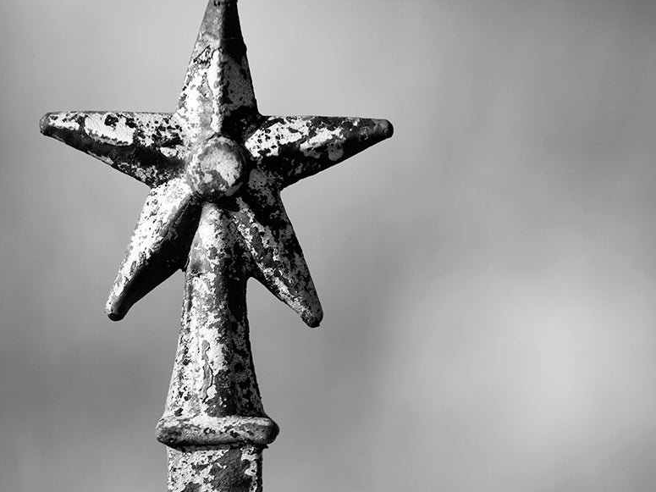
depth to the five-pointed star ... 515 mm
